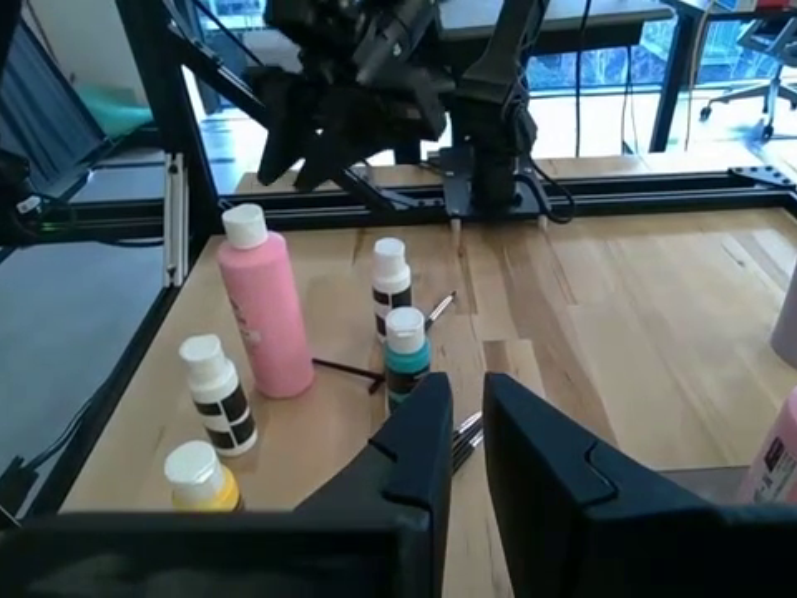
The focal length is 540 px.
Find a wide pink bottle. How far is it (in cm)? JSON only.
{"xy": [251, 256], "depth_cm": 37.5}
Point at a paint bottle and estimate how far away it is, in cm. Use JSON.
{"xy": [405, 351], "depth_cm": 37.7}
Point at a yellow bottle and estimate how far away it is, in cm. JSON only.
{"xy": [200, 479], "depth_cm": 28.2}
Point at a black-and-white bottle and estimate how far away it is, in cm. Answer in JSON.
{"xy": [391, 273], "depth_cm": 45.4}
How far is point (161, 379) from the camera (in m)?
0.476
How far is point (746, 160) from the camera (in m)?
0.755
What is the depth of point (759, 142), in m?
3.094
